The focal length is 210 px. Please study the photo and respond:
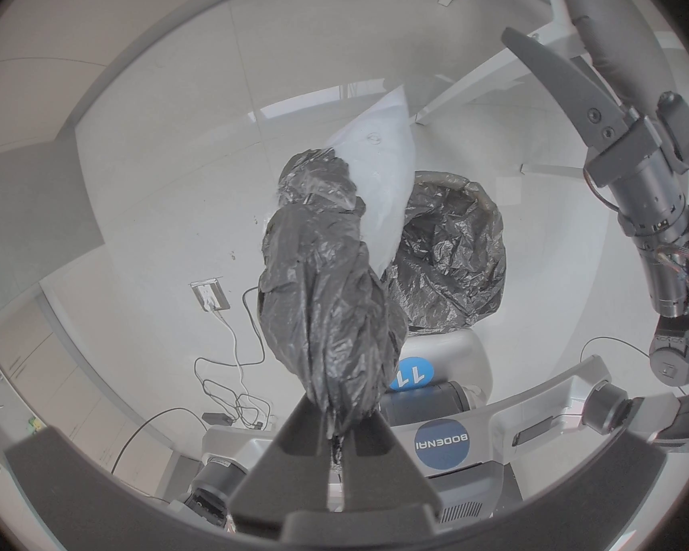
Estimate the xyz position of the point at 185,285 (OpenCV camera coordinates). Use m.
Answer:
(-0.540, 0.037, 0.592)

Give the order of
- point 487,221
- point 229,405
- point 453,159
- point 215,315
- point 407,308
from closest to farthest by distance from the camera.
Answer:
point 487,221
point 407,308
point 453,159
point 215,315
point 229,405

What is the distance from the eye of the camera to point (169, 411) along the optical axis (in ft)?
3.58

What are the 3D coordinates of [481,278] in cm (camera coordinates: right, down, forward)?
(21.9, 0.6, 30.1)

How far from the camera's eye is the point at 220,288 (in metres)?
0.60

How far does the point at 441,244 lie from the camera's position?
1.055 feet

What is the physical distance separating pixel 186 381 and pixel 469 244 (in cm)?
135.1

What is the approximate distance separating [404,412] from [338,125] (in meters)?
0.61

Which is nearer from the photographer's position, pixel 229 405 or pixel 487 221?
pixel 487 221

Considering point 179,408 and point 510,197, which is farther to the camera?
point 179,408

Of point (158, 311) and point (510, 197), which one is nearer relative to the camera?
point (510, 197)

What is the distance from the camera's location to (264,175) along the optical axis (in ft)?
1.47

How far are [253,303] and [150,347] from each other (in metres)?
0.74

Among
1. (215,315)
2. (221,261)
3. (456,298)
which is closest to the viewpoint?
(456,298)

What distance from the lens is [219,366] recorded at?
0.79 metres

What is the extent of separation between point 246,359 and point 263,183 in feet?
2.18

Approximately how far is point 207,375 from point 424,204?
1113 mm

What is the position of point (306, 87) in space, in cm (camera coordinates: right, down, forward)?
(-8.0, -42.0, 35.7)

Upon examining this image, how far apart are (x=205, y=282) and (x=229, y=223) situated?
0.749ft

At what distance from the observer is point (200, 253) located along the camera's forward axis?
1.772 feet

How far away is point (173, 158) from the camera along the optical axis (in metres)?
0.41

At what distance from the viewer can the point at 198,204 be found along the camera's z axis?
18.61 inches

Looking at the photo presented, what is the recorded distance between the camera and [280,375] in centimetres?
79.1
